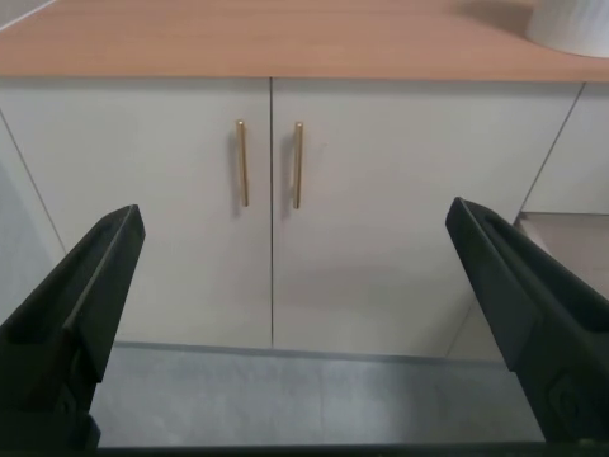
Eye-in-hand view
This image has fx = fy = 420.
### In this picture, how far from the camera is the spot at pixel [382, 123]?
About 57.9 cm

### I want to know how far the spot at pixel [198, 90] is from the camera.
About 54.1 cm

### Depth reading at the spot at pixel [543, 165]?
About 63.1 cm

### Give the 3D distance separating the spot at pixel [198, 90] and the spot at pixel [221, 411].
About 74.7 cm

### From where this photo was taken, how far away is the spot at pixel [117, 410]?
About 93.1 cm

### From this vantage point, how far off is the spot at pixel [221, 411]?
About 95.3 cm

